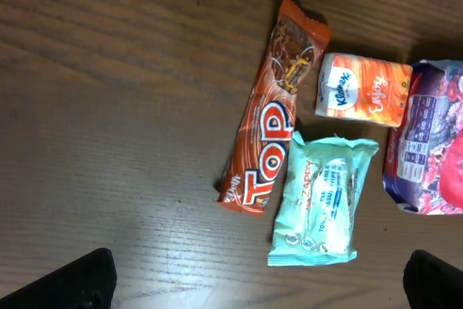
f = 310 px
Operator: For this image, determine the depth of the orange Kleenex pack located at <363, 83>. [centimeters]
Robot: It's about 24.6 cm away.
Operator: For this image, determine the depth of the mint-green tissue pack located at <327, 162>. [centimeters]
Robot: It's about 25.5 cm away.
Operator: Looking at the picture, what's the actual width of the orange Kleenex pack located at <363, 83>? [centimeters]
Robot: Somewhere near 4.8 cm.
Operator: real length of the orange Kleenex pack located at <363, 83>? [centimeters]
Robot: close to 7.4 cm
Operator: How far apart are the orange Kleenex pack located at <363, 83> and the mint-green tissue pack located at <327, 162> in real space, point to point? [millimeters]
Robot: Close to 70 mm.
